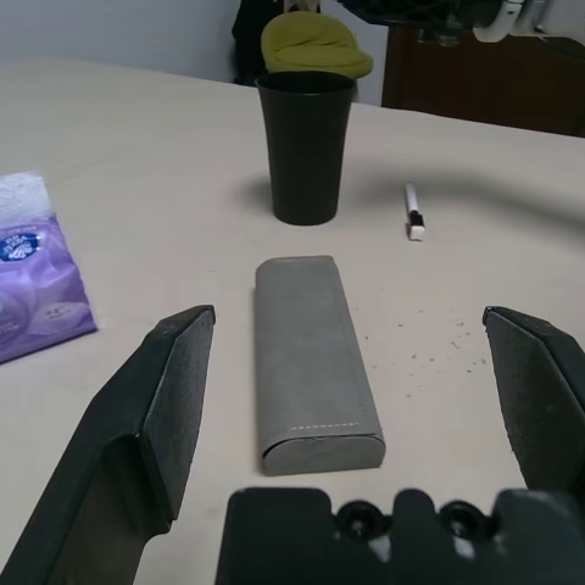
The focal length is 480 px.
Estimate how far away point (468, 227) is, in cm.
43.4
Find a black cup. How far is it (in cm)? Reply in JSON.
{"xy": [306, 104], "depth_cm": 35.7}
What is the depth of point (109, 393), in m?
0.086
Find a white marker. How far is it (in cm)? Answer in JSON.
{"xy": [417, 232], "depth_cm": 40.8}
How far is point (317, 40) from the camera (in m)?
1.845
